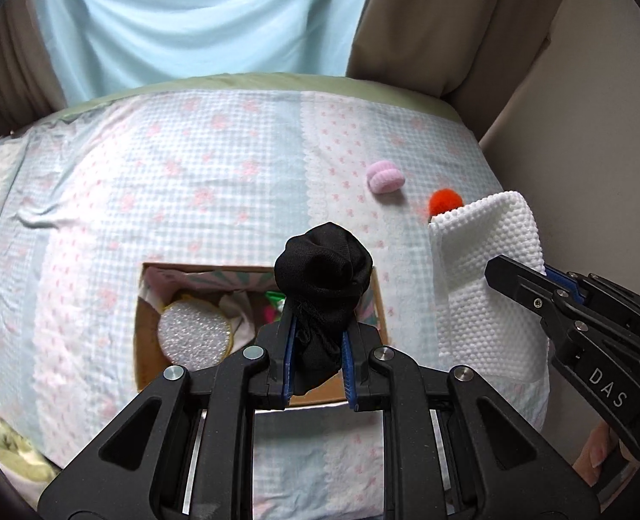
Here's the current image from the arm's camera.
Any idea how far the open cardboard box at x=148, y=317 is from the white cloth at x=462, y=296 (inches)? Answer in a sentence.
A straight line from the open cardboard box at x=148, y=317 to the white cloth at x=462, y=296 would be 13.9 inches long.
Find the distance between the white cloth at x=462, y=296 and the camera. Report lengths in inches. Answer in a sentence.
From the lens, the white cloth at x=462, y=296 is about 5.3 inches away.
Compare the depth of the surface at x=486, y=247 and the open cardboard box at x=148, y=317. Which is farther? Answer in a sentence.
Checking the surface at x=486, y=247 against the open cardboard box at x=148, y=317, the farther from the camera turns out to be the open cardboard box at x=148, y=317.
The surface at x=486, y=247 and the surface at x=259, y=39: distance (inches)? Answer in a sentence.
The surface at x=259, y=39 lies at a distance from the surface at x=486, y=247 of about 38.3 inches.
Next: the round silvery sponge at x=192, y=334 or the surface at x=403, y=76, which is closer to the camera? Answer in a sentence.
Between the surface at x=403, y=76 and the round silvery sponge at x=192, y=334, the nearer to the camera turns out to be the round silvery sponge at x=192, y=334.
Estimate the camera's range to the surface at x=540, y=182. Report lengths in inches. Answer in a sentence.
Along the camera's viewing axis, the surface at x=540, y=182 is 22.4 inches out.
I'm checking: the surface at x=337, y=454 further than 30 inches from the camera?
No
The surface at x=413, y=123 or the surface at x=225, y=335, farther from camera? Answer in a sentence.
Comparing the surface at x=413, y=123 with the surface at x=225, y=335, the object at greater depth is the surface at x=413, y=123.
